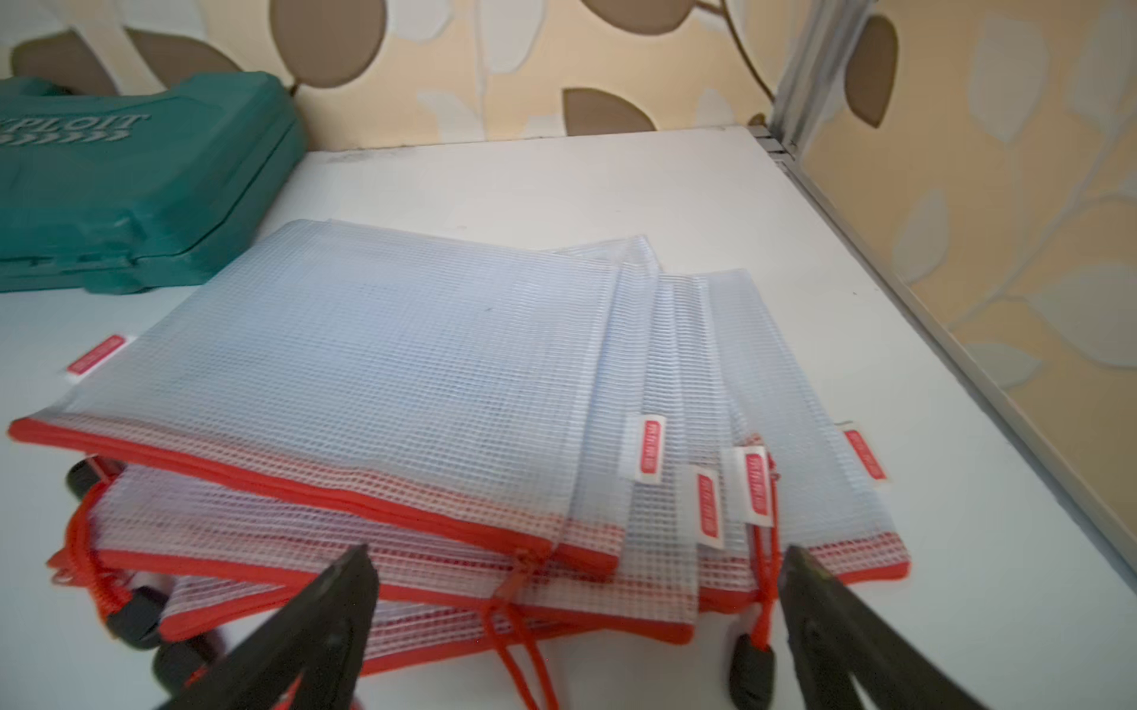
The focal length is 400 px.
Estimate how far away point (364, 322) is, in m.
0.23
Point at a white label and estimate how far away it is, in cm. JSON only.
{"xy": [645, 430], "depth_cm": 18.8}
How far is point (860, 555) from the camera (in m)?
0.17
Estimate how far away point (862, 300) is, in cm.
26.1
